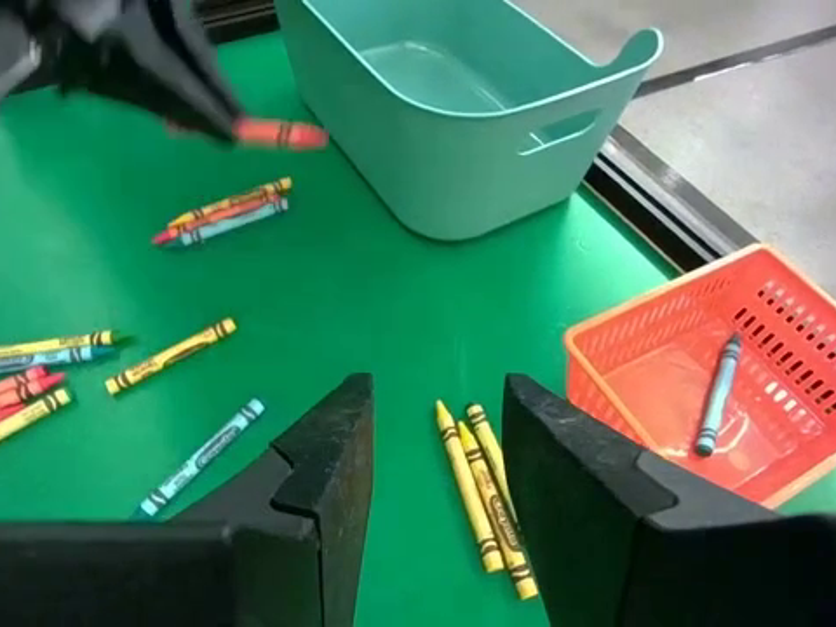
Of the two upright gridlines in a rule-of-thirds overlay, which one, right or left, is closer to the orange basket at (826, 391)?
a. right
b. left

a. right

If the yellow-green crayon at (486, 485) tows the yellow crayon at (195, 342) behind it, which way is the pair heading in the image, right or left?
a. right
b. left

a. right

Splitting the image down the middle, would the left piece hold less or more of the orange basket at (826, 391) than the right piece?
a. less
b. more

a. less

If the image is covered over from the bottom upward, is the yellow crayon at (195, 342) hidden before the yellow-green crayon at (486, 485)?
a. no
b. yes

a. no

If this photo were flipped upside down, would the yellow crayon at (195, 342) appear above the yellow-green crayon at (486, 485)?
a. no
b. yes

a. no

